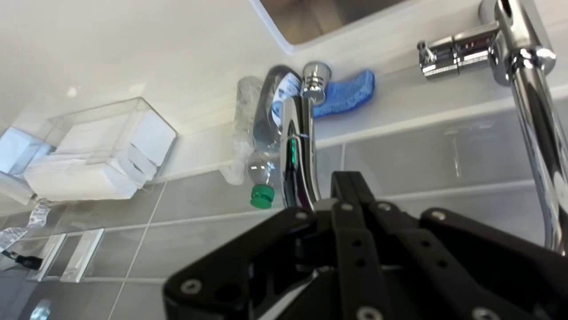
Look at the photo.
- pixel x=526, y=195 depth from viewpoint: 0.33 m
- measured distance pixel x=208, y=23 to the blue sponge near x=346, y=95: 0.23 m
